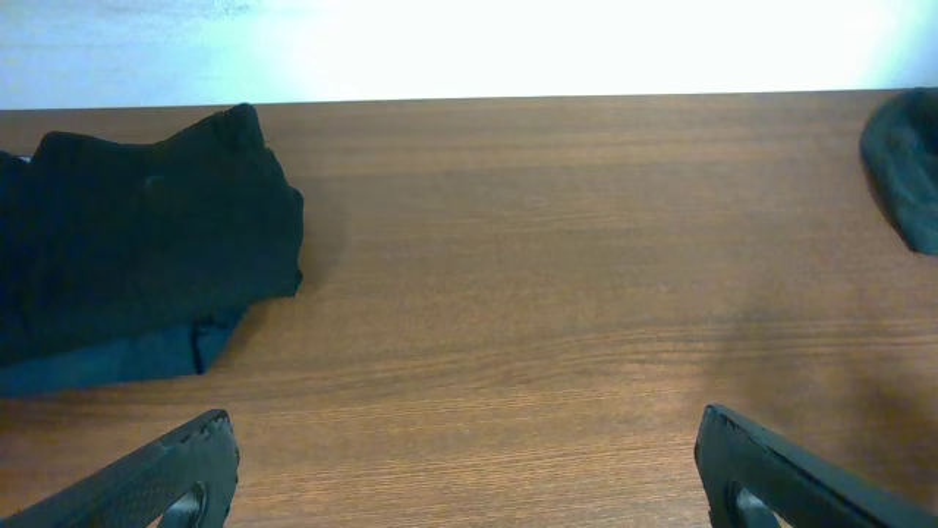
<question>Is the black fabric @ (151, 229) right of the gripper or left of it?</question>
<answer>left</answer>
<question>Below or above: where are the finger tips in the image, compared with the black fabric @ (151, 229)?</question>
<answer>below</answer>
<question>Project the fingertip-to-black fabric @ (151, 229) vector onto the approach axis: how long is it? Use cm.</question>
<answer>31.8</answer>
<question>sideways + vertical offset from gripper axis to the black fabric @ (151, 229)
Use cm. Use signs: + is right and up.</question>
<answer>-28.3, -8.4</answer>
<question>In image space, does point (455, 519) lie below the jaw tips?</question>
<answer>yes</answer>
